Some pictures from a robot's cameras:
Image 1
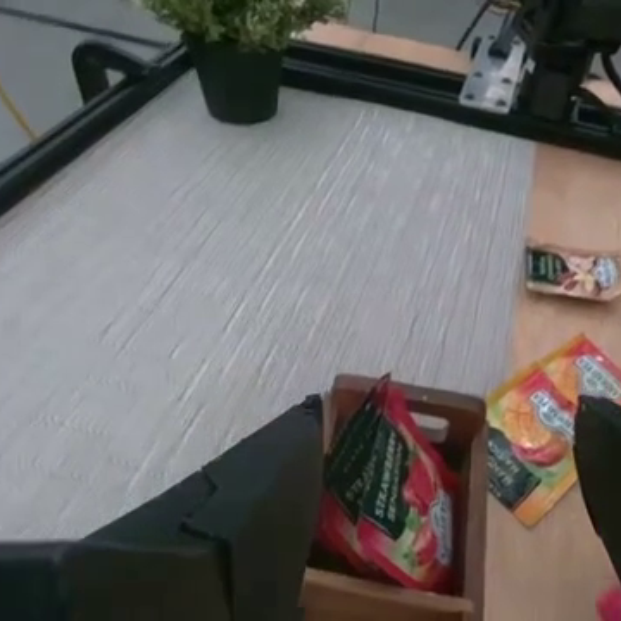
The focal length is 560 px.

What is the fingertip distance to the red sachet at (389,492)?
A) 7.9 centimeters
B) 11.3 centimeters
B) 11.3 centimeters
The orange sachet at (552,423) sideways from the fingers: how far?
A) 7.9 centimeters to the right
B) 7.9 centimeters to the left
A) 7.9 centimeters to the right
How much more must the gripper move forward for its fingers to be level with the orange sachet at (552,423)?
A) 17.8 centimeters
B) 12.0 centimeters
A) 17.8 centimeters
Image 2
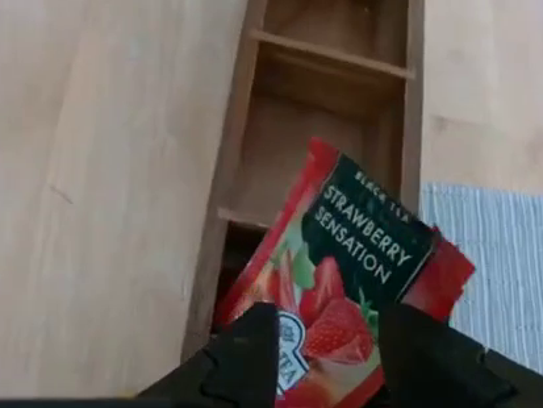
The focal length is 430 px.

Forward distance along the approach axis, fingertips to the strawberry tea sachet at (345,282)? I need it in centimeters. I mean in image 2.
1.4 centimeters
